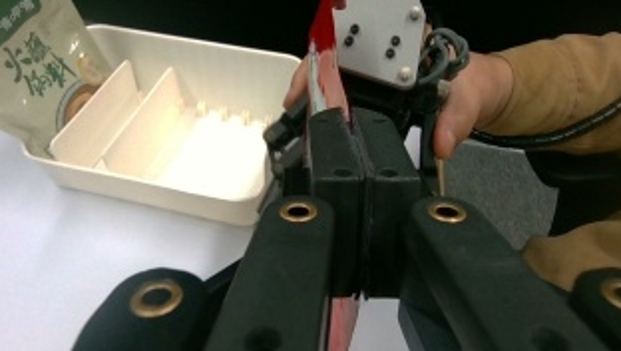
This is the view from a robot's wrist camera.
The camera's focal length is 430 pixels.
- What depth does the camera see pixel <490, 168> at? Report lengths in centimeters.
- Approx. 131 cm.
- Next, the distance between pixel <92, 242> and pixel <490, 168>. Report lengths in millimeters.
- Approx. 1196 mm.
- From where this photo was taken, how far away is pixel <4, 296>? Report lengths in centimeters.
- Approx. 35 cm.
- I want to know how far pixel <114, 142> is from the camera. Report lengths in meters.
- Approx. 0.36 m.
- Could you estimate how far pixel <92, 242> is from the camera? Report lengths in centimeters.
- Approx. 38 cm.
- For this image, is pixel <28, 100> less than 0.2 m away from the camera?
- No.
